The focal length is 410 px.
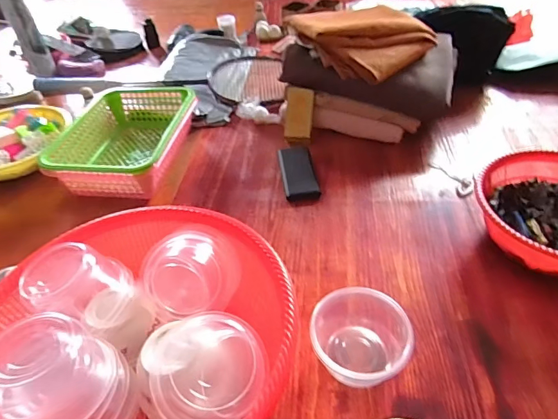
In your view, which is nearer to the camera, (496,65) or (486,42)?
(486,42)

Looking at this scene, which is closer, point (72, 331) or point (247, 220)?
point (72, 331)

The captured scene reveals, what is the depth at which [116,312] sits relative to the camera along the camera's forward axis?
48.2cm

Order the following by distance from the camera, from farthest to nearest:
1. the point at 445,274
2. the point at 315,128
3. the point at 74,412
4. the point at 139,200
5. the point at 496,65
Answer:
the point at 496,65, the point at 315,128, the point at 139,200, the point at 445,274, the point at 74,412

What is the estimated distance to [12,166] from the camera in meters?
0.78

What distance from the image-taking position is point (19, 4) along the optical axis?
105.1 cm

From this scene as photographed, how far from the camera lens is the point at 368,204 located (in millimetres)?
715

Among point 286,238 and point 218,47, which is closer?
point 286,238

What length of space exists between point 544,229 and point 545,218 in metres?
0.02

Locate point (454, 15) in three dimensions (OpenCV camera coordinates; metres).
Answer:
(0.389, -0.430, 0.906)

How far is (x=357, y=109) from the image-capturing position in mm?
833

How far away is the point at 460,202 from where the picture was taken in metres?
0.70

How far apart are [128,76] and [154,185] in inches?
19.67

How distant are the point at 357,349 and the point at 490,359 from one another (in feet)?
0.53

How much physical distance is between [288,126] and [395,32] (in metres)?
0.28

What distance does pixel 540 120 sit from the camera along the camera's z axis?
85.6 centimetres

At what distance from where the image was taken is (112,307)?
48.4 cm

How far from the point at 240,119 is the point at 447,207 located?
0.49 m

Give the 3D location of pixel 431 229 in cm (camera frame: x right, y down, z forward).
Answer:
(24.6, 3.2, 66.2)

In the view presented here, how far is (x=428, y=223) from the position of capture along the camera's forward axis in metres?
0.67

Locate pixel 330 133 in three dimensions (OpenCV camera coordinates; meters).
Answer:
(0.108, -0.160, 0.857)

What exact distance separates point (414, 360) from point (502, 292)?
0.554 ft

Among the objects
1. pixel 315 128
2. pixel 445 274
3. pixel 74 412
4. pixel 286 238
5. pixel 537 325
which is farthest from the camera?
pixel 315 128
